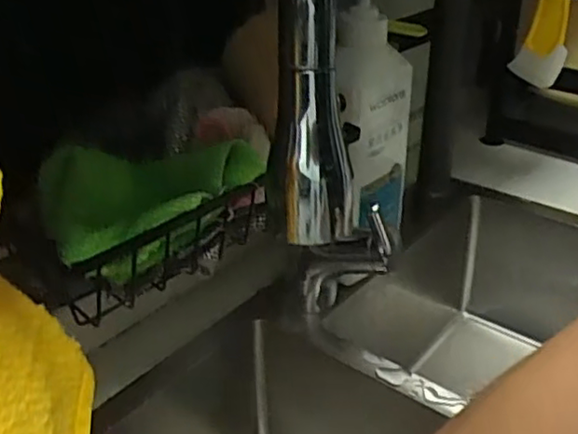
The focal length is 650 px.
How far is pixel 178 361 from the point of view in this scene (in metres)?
0.584

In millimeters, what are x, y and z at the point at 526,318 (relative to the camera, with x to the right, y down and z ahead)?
(324, 138, 894)

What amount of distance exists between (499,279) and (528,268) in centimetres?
3.9

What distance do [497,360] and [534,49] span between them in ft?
1.314

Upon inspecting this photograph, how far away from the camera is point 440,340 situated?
0.815 meters

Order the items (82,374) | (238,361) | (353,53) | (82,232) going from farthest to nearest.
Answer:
(238,361), (353,53), (82,232), (82,374)

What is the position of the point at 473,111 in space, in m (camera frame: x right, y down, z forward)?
(0.302, -0.173, 1.074)

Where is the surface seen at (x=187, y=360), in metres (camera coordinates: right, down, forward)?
(-0.091, 0.129, 0.587)

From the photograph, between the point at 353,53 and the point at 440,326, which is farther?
the point at 440,326

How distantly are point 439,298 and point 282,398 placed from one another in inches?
13.61

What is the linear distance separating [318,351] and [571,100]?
19.66 inches

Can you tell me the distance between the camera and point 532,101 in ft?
2.995

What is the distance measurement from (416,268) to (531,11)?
0.358 metres

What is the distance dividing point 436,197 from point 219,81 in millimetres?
372

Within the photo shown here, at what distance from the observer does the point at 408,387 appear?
1.706 ft

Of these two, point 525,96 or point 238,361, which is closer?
point 238,361

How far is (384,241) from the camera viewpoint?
20.19 inches

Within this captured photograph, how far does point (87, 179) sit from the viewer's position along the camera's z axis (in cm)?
36.3

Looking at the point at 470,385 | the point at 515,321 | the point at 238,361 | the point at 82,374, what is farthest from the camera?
the point at 515,321

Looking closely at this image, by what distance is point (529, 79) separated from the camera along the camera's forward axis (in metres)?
0.844

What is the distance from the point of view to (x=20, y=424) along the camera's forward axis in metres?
0.207

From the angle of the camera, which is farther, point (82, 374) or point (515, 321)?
point (515, 321)

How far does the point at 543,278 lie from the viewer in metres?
0.867
